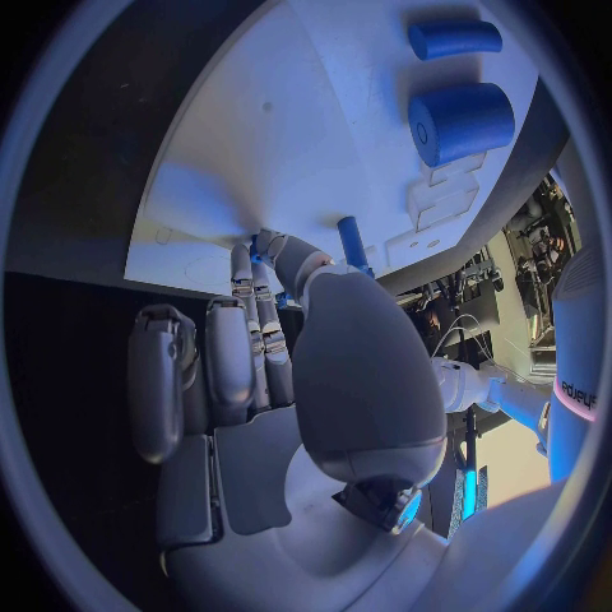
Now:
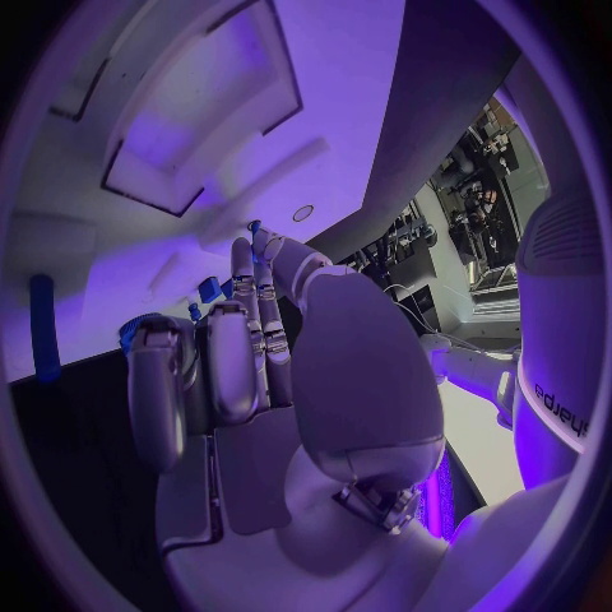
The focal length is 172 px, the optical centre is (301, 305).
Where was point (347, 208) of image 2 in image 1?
[448, 245]
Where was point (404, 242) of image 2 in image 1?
[471, 283]
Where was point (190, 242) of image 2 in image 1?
[385, 241]
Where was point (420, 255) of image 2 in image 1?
[486, 298]
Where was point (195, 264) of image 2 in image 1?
[374, 255]
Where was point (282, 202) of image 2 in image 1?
[430, 235]
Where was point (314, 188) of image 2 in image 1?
[444, 232]
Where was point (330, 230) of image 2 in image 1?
[432, 257]
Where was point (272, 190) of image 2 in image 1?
[431, 229]
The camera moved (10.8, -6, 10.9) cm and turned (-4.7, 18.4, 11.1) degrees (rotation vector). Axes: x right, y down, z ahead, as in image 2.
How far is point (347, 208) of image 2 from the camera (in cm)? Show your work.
Match in image 1: (448, 245)
Lens distortion: too large to triangulate
Depth by eye ~ 21.0 cm
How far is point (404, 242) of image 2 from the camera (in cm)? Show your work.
Match in image 1: (471, 283)
Lens distortion: too large to triangulate
Depth by eye ~ 132.9 cm
